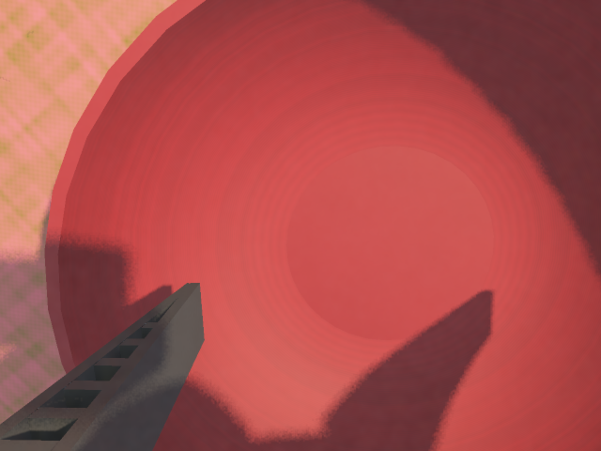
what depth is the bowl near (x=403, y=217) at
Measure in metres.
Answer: I'd estimate 0.158 meters.
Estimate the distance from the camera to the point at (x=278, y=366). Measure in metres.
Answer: It's 0.171 meters away.
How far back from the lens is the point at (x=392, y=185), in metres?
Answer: 0.155 meters from the camera.
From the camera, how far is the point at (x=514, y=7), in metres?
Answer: It's about 0.113 meters away.
